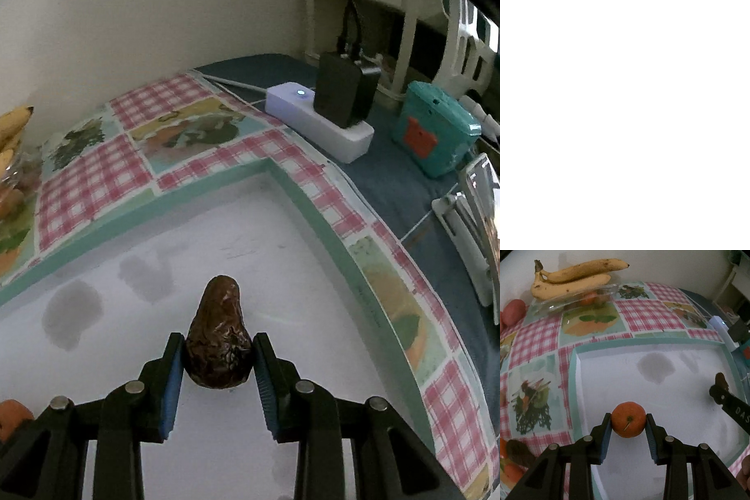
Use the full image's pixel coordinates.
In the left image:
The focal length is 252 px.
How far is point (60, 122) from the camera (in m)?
0.285
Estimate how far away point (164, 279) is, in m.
0.165
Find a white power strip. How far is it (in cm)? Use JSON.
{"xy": [321, 130], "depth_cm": 18.9}
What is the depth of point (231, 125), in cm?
21.7
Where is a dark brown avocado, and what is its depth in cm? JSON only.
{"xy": [218, 341], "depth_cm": 10.6}
